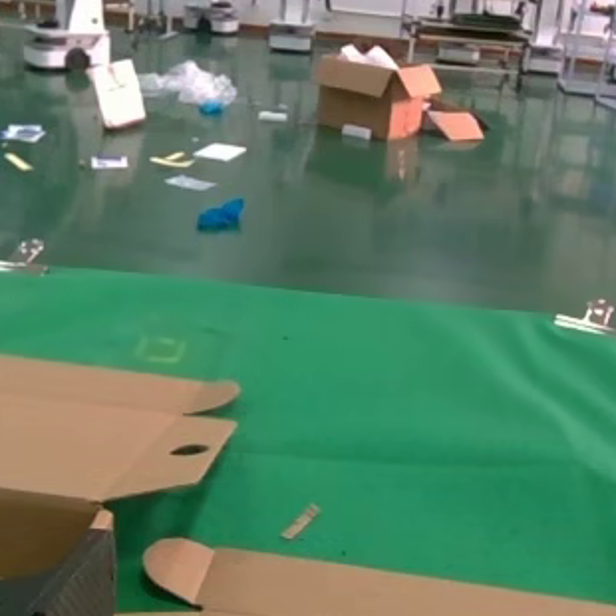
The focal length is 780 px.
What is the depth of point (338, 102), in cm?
443.5
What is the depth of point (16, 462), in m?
0.452
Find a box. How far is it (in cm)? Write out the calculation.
Location: (378, 100)
Edges: (320, 93), (424, 104)
Size in pixels = sqrt((424 - 320)^2 + (104 - 93)^2) = 105 px
Real size ≈ 60.3 cm
Distance = focal length * real size / size in pixels = 780 * 60.3 / 105 = 447.9 cm
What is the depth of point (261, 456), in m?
0.547
